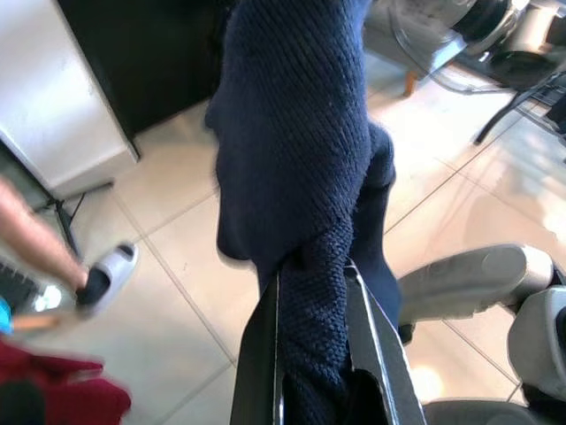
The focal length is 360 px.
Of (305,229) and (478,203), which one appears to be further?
(478,203)

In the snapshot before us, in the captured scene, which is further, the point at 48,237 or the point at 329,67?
the point at 48,237

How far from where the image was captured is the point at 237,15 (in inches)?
3.12

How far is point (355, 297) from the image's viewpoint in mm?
77

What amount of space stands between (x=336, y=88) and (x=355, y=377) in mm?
56

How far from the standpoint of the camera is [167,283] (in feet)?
3.443

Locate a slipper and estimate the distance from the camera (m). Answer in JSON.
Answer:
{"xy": [117, 274], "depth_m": 1.032}

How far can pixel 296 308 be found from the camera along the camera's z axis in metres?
0.072

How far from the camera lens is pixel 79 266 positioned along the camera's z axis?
93.9 cm

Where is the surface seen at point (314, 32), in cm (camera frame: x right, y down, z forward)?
(0.6, -3.5, 6.9)

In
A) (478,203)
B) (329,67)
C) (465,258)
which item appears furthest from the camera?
(478,203)

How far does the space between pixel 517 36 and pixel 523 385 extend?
35.4 centimetres

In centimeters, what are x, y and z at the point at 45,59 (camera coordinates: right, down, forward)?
(-64.5, -41.1, 95.0)

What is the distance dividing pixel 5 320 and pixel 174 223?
51.9 centimetres

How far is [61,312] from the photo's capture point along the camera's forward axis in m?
1.002

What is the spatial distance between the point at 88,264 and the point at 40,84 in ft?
1.708

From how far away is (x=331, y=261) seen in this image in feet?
0.247

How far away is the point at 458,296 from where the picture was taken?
515 mm
